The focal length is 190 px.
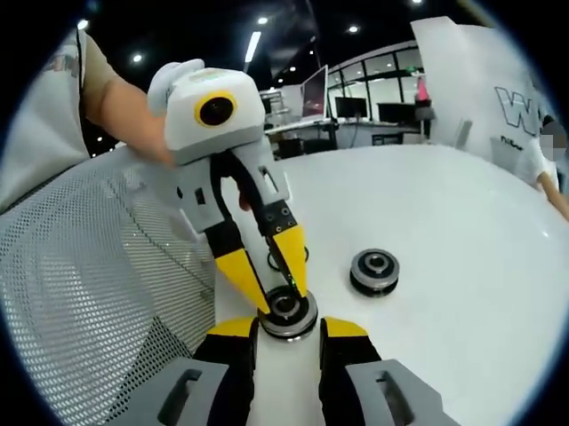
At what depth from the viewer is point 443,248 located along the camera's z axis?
0.156m

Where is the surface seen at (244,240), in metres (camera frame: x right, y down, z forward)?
(-0.053, 0.020, 0.230)

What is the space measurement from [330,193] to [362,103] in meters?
2.599

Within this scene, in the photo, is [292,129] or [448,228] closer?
[448,228]

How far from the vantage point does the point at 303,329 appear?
0.361 ft

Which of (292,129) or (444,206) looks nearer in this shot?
(444,206)

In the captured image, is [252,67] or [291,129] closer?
[291,129]

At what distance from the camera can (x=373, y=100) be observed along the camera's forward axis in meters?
2.767

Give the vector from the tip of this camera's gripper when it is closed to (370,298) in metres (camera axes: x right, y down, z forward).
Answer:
(0.064, -0.002, 0.008)

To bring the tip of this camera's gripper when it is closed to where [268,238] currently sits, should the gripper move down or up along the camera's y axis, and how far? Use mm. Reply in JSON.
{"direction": "up", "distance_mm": 53}

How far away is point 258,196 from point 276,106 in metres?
4.670

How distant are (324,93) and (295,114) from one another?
3.971m

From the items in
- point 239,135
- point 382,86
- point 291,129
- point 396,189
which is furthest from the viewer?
point 382,86

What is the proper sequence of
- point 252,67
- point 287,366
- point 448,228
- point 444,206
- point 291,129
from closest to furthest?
point 287,366 → point 448,228 → point 444,206 → point 291,129 → point 252,67

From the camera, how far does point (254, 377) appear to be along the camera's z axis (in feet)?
0.304

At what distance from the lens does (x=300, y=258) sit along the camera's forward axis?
0.124 m

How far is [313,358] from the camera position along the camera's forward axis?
101 millimetres

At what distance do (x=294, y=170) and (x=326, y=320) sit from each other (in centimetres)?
41.0

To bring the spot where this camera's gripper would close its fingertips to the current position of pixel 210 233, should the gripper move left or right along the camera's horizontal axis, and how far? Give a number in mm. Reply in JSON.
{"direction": "left", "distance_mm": 54}

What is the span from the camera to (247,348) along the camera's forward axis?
2.88 inches

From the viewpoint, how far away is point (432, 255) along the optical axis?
0.507 feet

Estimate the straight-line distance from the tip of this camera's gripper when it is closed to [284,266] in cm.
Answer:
3.4

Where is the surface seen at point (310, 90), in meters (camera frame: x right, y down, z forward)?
(0.113, -0.640, 0.716)

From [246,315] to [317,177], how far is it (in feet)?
1.072

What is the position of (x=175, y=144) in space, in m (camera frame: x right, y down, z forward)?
(-0.077, -0.056, 0.105)

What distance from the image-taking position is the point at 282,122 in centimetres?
370.3

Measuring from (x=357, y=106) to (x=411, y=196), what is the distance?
252.4cm
